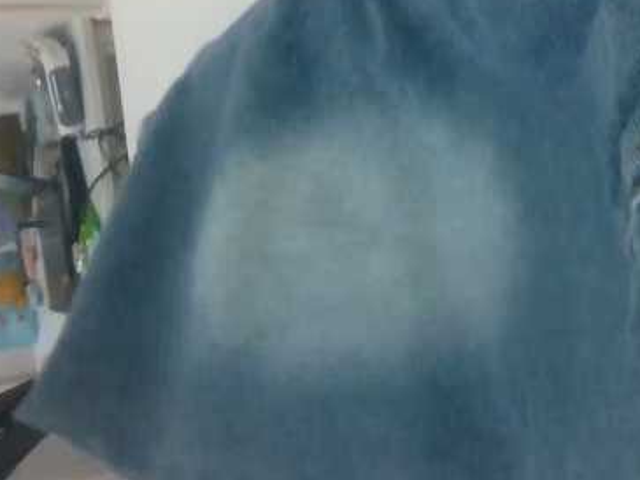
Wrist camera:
Question: Determine whether point (37,177) or point (104,137) is closer to the camera. Answer in a sentence.
Answer: Point (104,137) is closer.

Question: the depth at point (16,39)? Tell me briefly.
Answer: 1.99 metres, roughly.

Question: How far back from the lens is point (42,141)? Tell me briefly.
Answer: Roughly 2.15 metres from the viewpoint.

Question: What is the depth value of point (34,309)? Answer in a sentence.
Answer: The depth is 2.59 metres.

Question: Compare point (20,4) with point (78,62): which one is closer to the camera? Answer in a sentence.
Answer: Point (20,4) is closer.

Question: Tell me the distance between point (37,177) and point (16,39). Tell me briefly.
Answer: Best guess: 0.38 metres.

